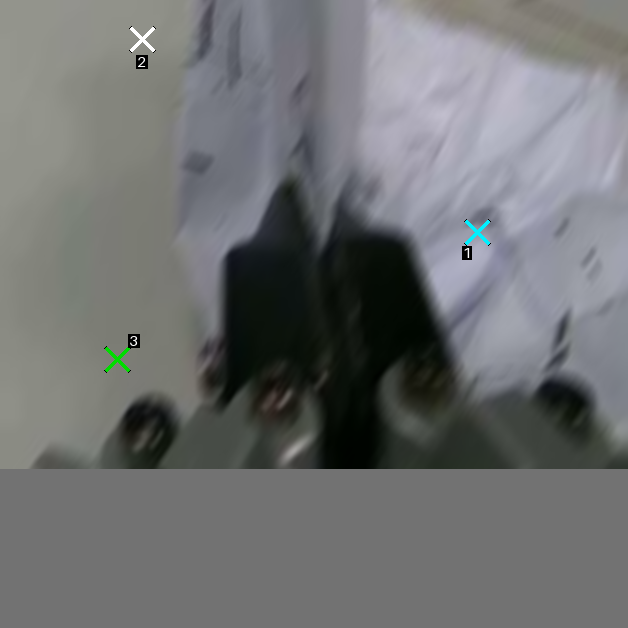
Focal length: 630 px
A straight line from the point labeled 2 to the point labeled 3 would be 4.2in long.
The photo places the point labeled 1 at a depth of 6.8in.
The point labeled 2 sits 8.5in from the camera.
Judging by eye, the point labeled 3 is 5.6in from the camera.
